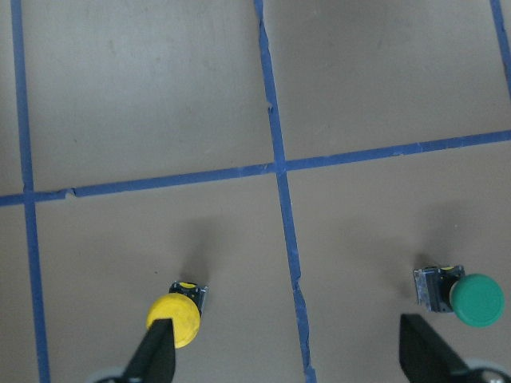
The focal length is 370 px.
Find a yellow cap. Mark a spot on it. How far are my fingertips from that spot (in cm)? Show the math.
Where the fingertips would meet: at (284, 325), depth ≈ 16.0 cm
Yellow cap: at (176, 306), depth ≈ 27.3 cm
Ahead = object depth - fingertip depth = 27.3 - 16.0 = 11.3 cm
Right of the fingertips ≈ -7.1 cm
Down from the fingertips ≈ 2.7 cm
Distance = sqrt(ahead^2 + right^2 + down^2) = sqrt(11.3^2 + (-7.1)^2 + 2.7^2) = 13.6 cm
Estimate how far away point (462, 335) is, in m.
0.34
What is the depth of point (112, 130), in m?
0.36
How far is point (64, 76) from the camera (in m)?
0.36
